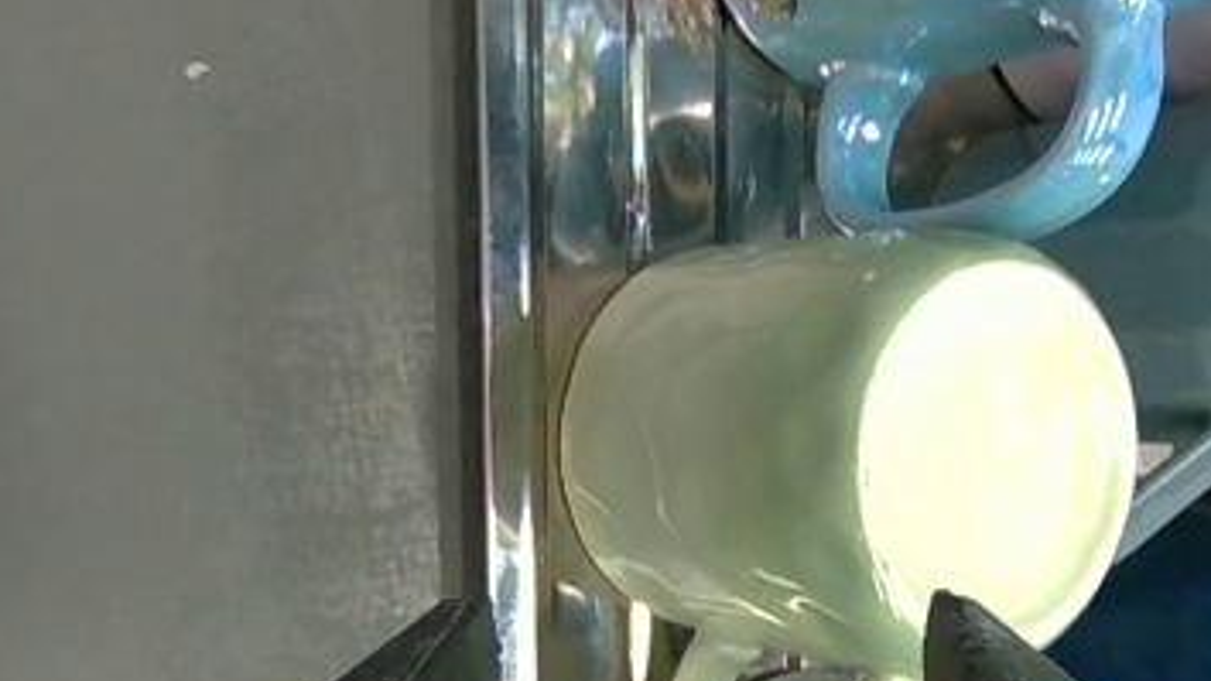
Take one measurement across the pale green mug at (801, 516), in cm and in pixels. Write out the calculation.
Physical span: about 11.0 cm
Endpoints: (612, 581), (1130, 404)
Span in the image = sqrt((1130 - 612)^2 + (581 - 404)^2) = 547 px
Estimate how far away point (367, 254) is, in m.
0.262
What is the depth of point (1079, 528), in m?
0.250
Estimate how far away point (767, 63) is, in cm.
31.2
